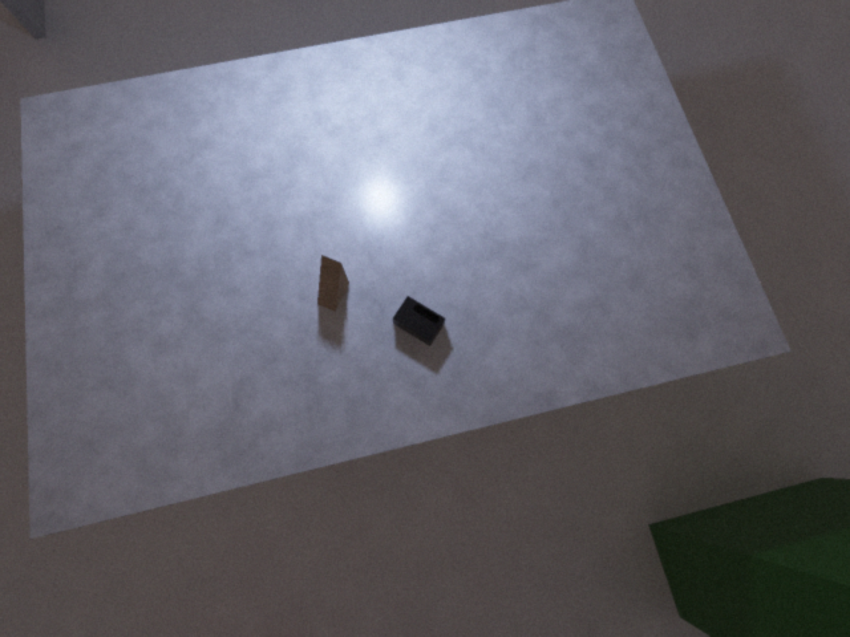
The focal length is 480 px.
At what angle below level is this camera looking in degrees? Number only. 74
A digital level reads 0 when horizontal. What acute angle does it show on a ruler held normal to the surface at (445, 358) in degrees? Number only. 90
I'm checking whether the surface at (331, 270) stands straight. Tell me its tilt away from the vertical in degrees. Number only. 31
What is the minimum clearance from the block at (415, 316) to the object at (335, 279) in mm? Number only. 146
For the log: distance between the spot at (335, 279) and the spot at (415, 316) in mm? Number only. 208
